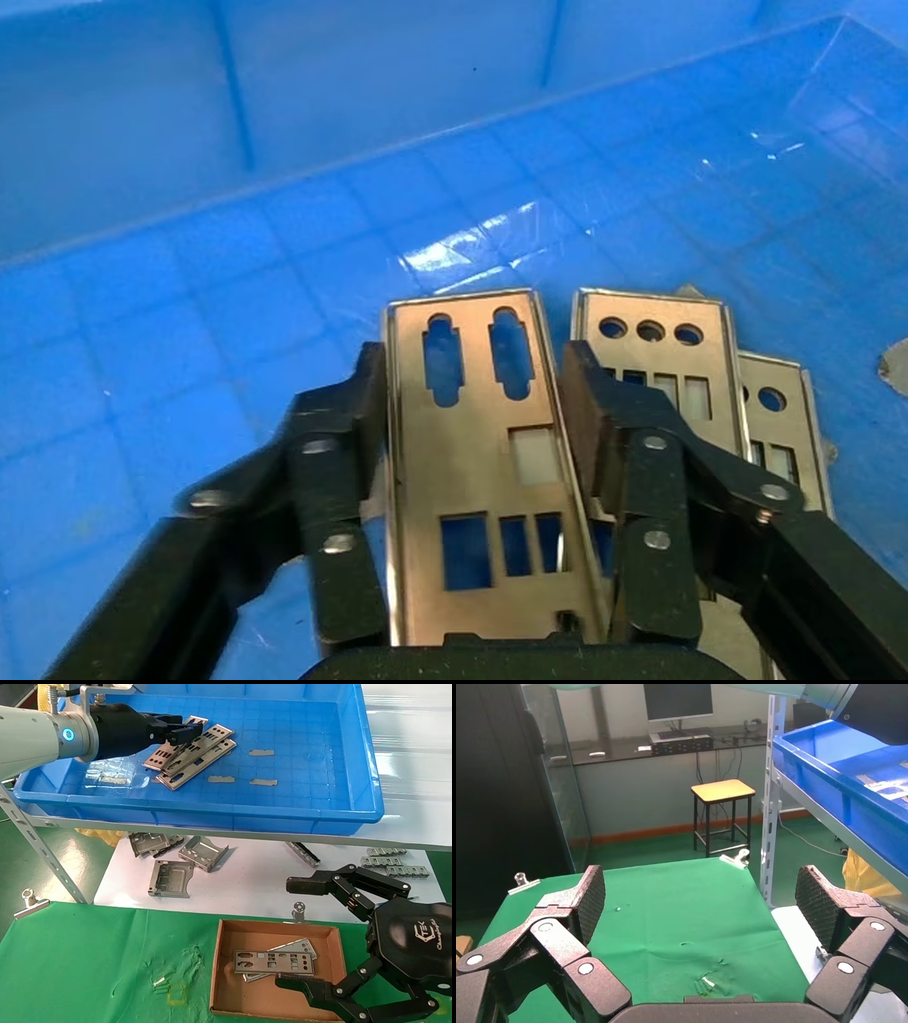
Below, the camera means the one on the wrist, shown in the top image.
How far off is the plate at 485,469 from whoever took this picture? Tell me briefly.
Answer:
15.2 cm or so.
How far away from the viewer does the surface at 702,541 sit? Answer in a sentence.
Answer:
It's roughly 11.1 cm from the lens.
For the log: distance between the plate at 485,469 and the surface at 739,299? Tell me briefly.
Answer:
About 10.6 cm, straight-line.
